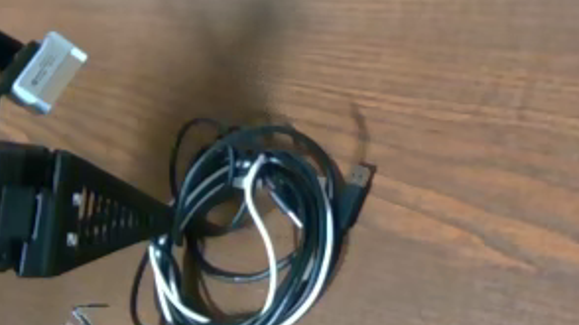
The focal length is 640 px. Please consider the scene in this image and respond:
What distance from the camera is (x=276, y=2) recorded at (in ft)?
1.636

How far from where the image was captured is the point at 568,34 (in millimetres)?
358

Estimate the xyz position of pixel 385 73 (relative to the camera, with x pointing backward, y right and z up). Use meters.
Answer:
(-0.417, 0.064, 0.058)

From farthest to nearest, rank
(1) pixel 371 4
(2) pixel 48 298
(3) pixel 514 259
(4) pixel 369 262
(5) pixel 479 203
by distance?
(2) pixel 48 298 > (1) pixel 371 4 > (4) pixel 369 262 > (5) pixel 479 203 > (3) pixel 514 259

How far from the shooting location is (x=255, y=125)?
45.9 cm

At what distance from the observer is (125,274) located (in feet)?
1.553

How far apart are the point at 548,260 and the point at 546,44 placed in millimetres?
130

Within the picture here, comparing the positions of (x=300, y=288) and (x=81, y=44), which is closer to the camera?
(x=300, y=288)

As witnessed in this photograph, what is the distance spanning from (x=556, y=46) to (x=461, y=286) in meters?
0.150

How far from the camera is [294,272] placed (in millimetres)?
378

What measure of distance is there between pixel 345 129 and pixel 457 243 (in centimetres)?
11.2

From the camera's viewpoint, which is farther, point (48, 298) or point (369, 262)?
point (48, 298)

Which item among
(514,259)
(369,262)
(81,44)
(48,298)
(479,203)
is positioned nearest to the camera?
(514,259)

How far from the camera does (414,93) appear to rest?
1.309 ft

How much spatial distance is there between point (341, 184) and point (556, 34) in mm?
158

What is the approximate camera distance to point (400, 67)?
412mm

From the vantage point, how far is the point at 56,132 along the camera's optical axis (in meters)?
0.582

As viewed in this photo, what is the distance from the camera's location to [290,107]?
0.450 m

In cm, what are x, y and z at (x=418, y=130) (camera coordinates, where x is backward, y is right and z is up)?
(-38.8, 8.0, 1.9)

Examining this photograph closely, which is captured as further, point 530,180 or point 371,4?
point 371,4

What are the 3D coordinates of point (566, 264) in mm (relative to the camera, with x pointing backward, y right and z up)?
(-312, 141, -52)

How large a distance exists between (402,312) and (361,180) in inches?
3.38

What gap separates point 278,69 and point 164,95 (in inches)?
4.28
